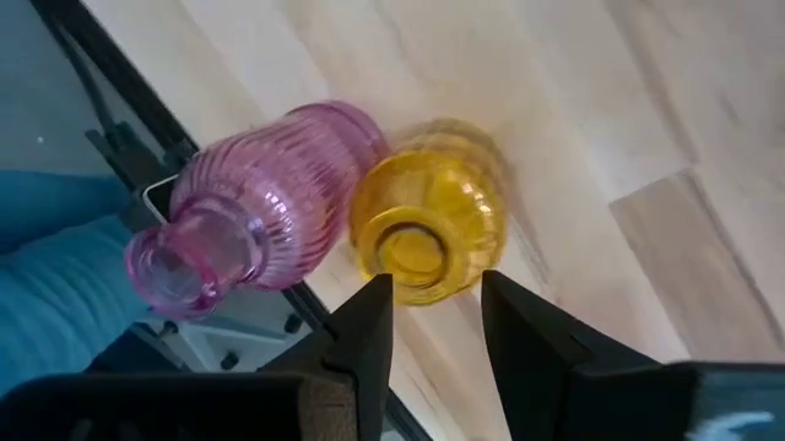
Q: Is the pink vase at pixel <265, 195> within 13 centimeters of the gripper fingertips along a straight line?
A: Yes.
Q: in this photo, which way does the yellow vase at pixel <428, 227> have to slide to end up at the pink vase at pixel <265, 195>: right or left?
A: Left.
